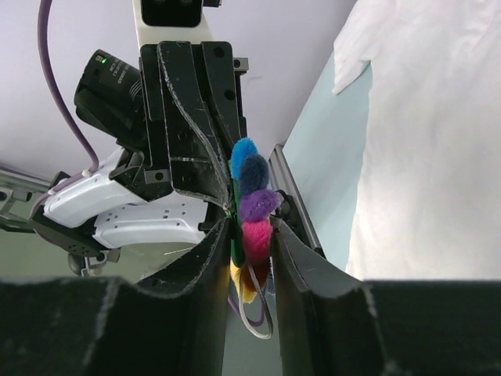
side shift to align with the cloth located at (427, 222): right by 15.7 cm
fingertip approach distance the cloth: 6.9 cm
